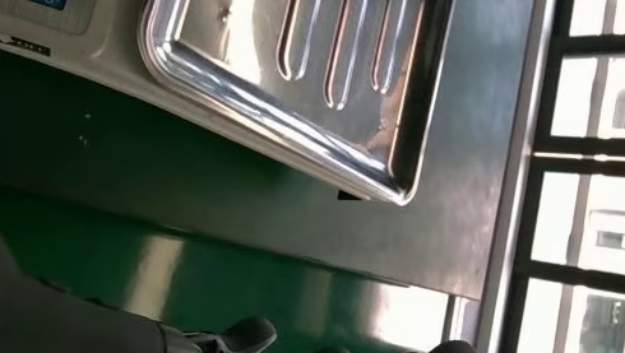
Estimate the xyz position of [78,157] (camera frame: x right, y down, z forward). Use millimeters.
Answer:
(-122, -10, 293)

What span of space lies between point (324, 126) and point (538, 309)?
6.815ft

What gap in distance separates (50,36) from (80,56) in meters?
0.01

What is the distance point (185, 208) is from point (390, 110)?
147 mm

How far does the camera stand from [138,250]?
1.115 feet

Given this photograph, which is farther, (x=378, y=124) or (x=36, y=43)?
(x=378, y=124)

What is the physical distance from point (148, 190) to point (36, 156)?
65 millimetres

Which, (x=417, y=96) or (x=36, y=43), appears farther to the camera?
(x=417, y=96)

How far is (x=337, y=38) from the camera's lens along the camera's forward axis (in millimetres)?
324

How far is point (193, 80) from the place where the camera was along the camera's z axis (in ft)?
0.79

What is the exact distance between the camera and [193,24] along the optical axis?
0.811ft

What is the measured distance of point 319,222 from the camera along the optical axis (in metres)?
0.44

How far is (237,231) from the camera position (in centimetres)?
37.7

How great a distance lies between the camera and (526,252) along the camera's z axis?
219.0cm

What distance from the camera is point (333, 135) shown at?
0.32 metres

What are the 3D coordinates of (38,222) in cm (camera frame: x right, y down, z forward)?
(-14.4, 2.5, 29.4)

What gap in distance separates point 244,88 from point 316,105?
0.06 m

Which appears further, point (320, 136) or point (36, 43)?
point (320, 136)

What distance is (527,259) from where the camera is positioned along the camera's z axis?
2178mm

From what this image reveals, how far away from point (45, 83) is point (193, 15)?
0.09 meters

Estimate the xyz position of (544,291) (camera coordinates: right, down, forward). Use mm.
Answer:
(923, 457, 2123)
